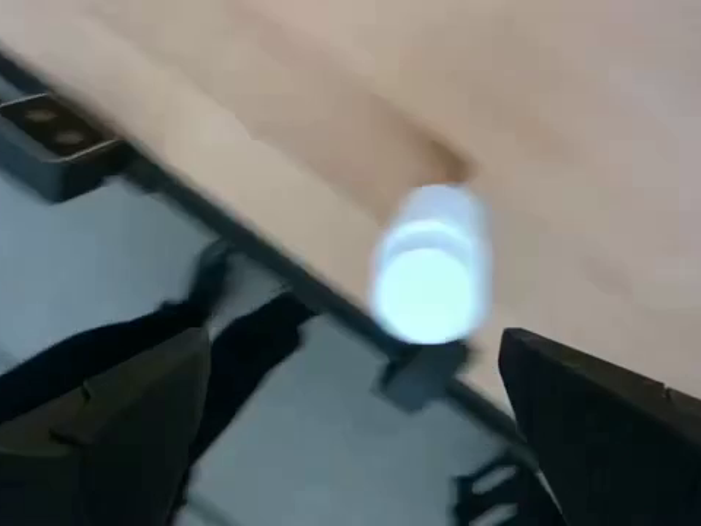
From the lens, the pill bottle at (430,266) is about 151mm away.
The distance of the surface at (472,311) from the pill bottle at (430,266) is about 21mm.
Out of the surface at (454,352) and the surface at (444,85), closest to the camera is the surface at (444,85).
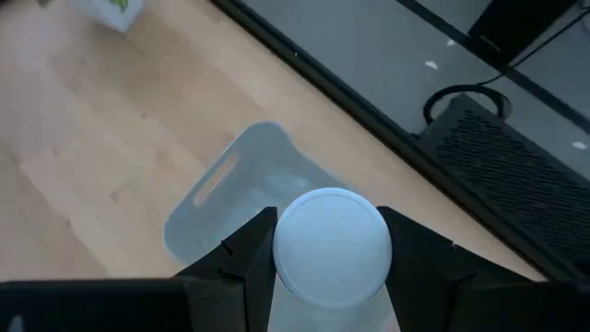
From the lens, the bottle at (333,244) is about 87mm away.
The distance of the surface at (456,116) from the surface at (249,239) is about 696mm.
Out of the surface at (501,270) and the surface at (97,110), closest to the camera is the surface at (501,270).
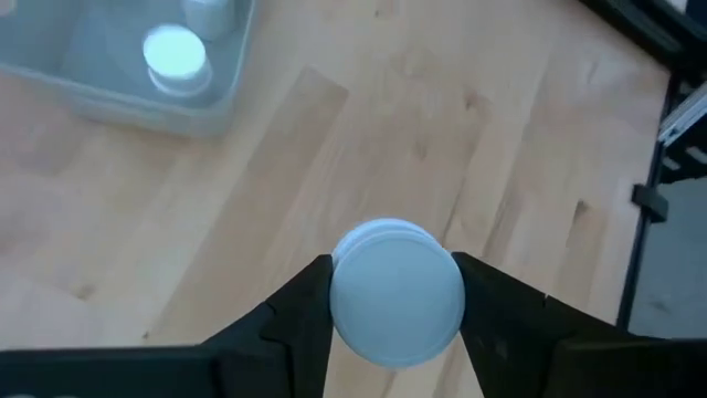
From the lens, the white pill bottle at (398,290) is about 90mm away.
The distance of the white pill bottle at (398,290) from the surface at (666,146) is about 549mm.
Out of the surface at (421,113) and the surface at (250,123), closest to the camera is the surface at (250,123).
